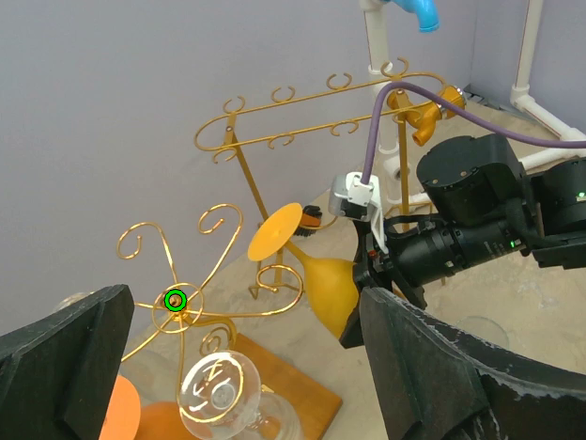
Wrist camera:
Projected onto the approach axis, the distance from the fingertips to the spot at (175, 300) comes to 14 cm.
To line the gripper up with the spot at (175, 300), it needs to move 8 cm left.
